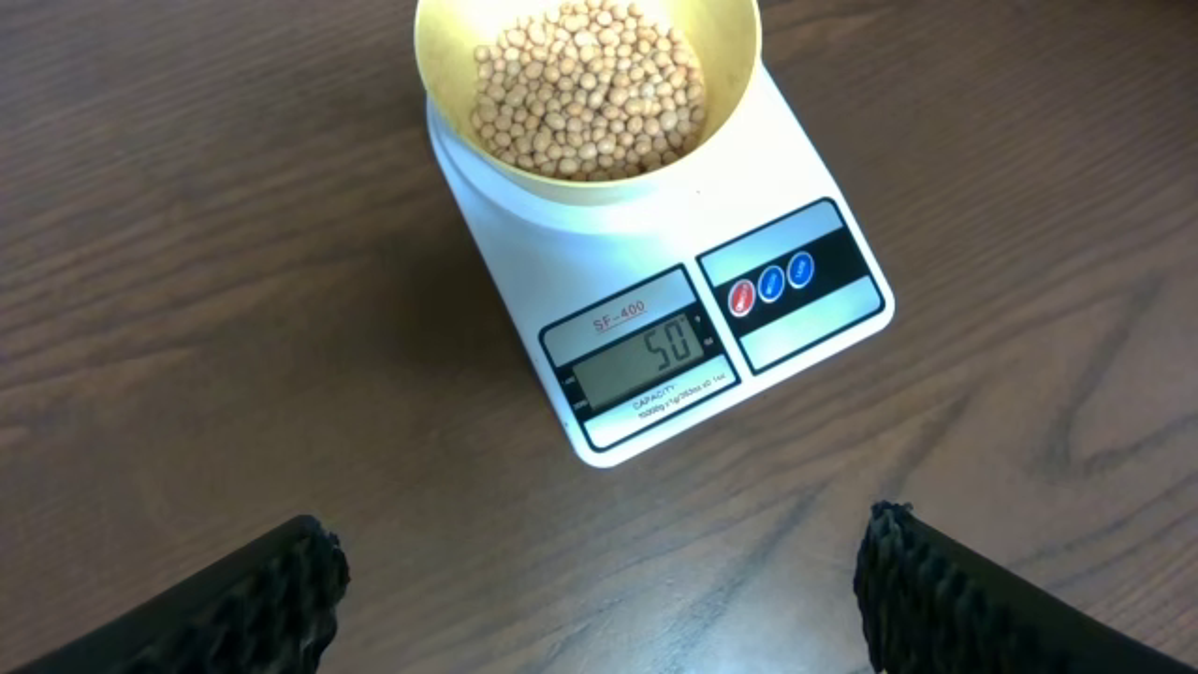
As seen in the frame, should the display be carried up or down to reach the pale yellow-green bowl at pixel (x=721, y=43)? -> up
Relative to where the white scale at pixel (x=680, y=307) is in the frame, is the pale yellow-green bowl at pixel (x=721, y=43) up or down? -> up
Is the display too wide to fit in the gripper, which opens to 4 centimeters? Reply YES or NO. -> NO
